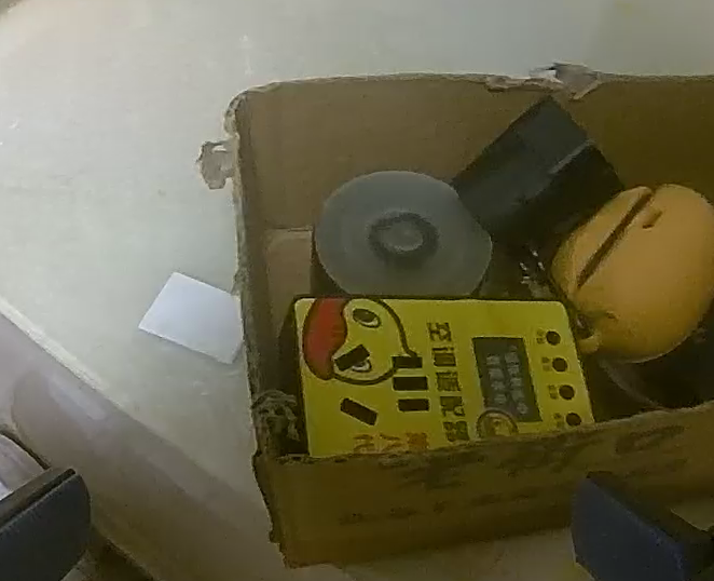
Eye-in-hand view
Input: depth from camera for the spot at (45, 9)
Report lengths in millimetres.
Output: about 404 mm
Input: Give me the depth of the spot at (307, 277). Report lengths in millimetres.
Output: about 276 mm
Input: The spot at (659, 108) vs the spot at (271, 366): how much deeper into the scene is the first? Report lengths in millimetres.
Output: about 79 mm
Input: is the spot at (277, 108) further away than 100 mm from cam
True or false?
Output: true
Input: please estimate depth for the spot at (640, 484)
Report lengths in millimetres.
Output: about 223 mm
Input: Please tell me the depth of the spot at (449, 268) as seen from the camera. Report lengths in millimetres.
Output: about 254 mm
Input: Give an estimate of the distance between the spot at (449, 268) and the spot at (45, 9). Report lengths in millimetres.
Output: about 292 mm
